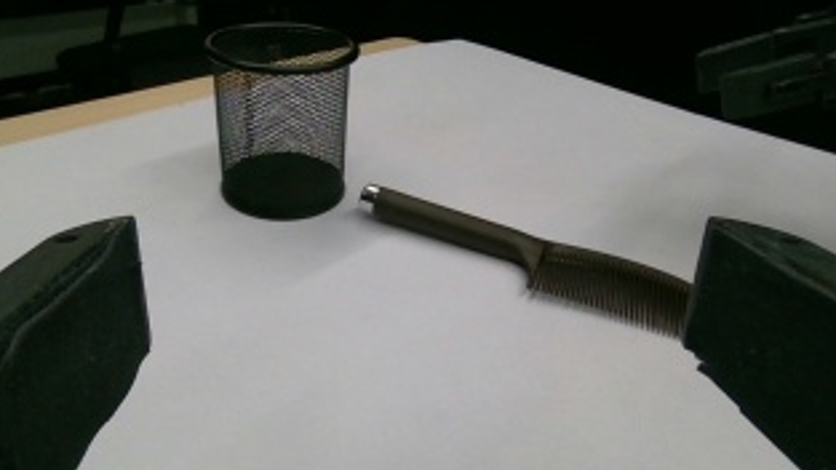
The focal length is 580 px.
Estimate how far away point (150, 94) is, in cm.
56.5
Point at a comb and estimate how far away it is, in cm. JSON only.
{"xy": [610, 287], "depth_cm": 32.5}
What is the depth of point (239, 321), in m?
0.287
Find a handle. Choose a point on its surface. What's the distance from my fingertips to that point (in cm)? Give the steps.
Where the fingertips would meet: pixel (430, 250), depth ~ 11.2 cm
Handle: pixel (401, 209), depth ~ 35.6 cm
Forward = object depth - fingertip depth = 35.6 - 11.2 = 24.4 cm
Right of the fingertips ~ 0.4 cm
Down from the fingertips ~ -2.1 cm
Straight-line distance = sqrt(forward**2 + right**2 + down**2) = sqrt(24.4**2 + 0.4**2 + (-2.1)**2) = 24.5 cm
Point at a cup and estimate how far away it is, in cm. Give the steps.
Location: (281, 153)
Opposite edges: (281, 22), (281, 217)
Apparent size = 217 - 22 = 195 px
Physical size ~ 12.5 cm
Depth = focal length * physical size / apparent size = 580 * 12.5 / 195 = 37.2 cm
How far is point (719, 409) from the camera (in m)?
0.265
